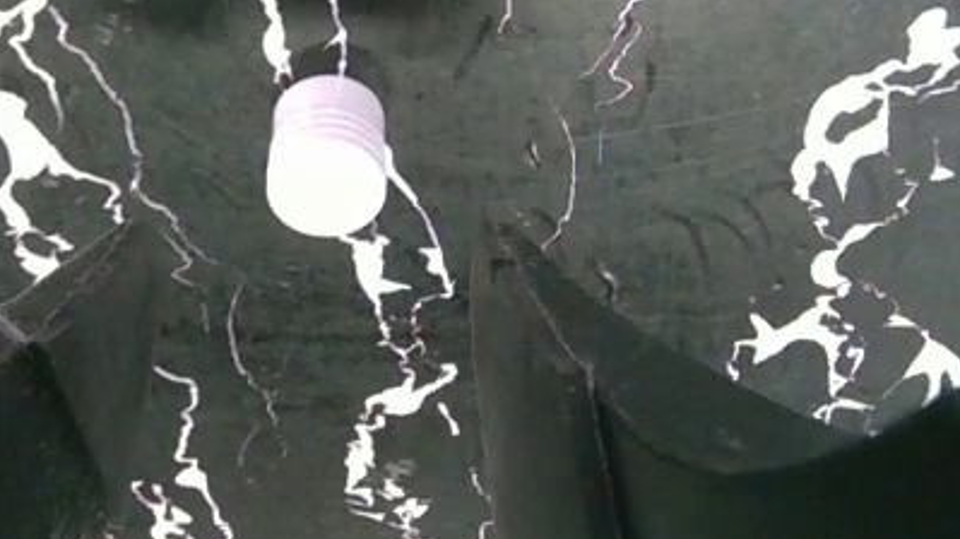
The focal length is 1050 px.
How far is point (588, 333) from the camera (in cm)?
9.9
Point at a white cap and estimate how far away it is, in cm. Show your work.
Pixel: (328, 155)
Edge pixels: (322, 237), (340, 75)
Size in pixels = √((340 − 322)² + (237 − 75)²) = 163 px
Real size ≈ 2.9 cm
Depth = focal length × real size ÷ size in pixels = 1050 × 2.9 ÷ 163 = 18.7 cm
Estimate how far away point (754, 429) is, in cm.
7.4
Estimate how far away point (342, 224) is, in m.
0.176
